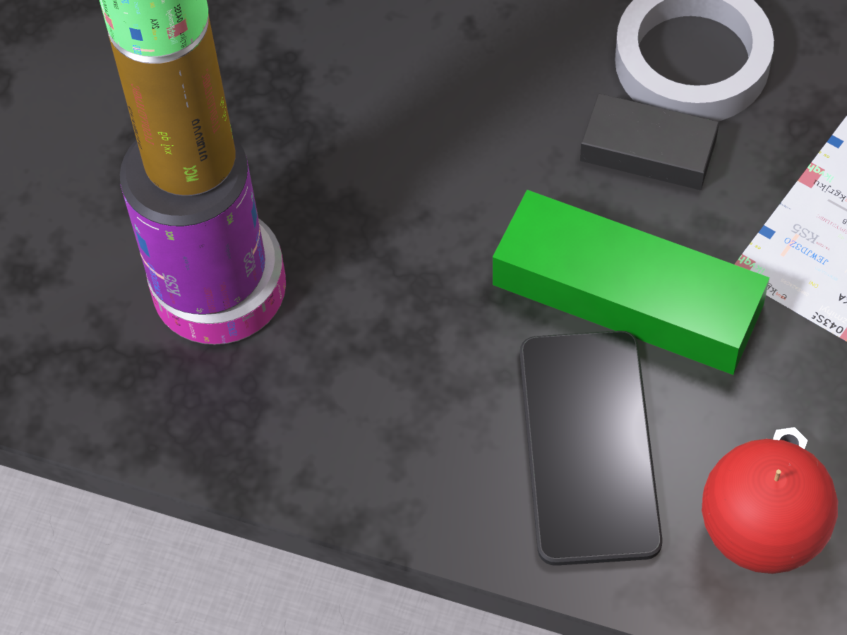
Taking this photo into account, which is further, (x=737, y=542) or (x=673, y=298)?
(x=673, y=298)

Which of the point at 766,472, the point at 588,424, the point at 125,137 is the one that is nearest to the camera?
the point at 766,472

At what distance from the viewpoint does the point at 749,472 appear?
1173 millimetres

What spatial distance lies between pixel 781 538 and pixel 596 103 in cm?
34.0

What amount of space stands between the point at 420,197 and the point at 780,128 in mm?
242

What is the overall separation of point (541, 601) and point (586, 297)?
19.3cm

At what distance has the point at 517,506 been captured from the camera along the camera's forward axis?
124.3 cm

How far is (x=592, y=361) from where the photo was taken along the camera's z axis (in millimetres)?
1281

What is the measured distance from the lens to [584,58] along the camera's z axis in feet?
4.610

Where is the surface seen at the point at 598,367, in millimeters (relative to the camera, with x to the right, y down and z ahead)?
(108, 31, 1278)

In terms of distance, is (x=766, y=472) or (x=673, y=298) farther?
(x=673, y=298)

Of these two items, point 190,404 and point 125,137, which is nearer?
point 190,404

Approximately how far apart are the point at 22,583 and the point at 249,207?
780 mm

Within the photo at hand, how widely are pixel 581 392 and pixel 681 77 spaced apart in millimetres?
253

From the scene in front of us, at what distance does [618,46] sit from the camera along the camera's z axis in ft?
4.526

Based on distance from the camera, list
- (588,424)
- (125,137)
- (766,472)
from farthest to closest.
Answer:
(125,137), (588,424), (766,472)

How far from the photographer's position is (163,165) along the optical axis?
115.9 cm

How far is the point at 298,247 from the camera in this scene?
4.392 feet

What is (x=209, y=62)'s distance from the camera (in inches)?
43.37

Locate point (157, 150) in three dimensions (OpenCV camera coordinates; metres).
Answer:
(-0.147, -0.092, 1.147)

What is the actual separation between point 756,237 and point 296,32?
345mm

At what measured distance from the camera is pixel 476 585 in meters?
1.219

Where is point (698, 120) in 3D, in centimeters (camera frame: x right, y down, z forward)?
(17.8, -12.8, 135.1)
